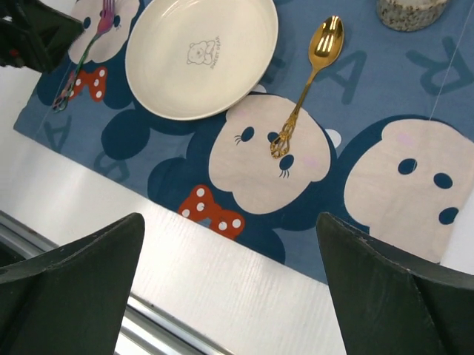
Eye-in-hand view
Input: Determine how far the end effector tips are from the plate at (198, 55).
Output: approx. 0.29 metres
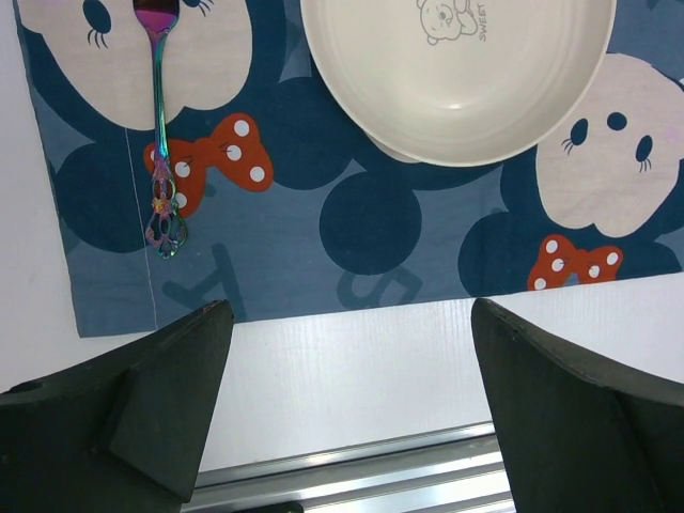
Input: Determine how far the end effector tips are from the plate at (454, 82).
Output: approx. 0.20 metres
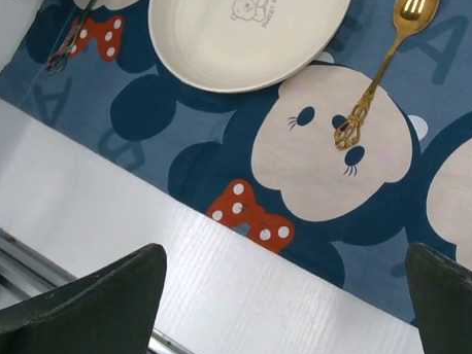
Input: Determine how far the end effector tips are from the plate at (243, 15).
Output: approx. 0.31 metres
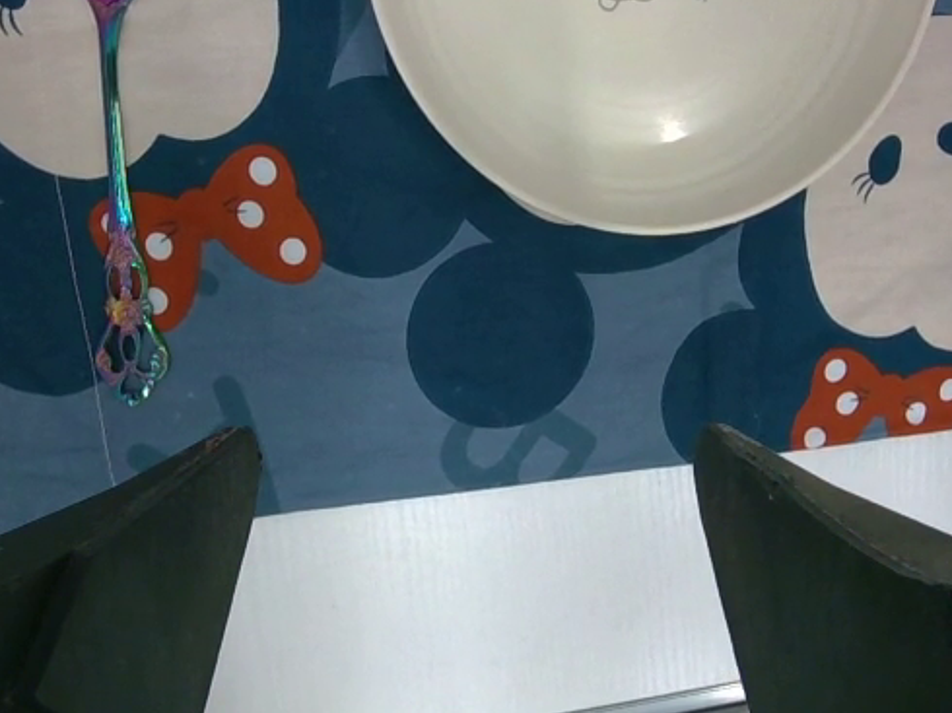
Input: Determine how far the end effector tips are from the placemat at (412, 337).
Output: approx. 0.14 metres
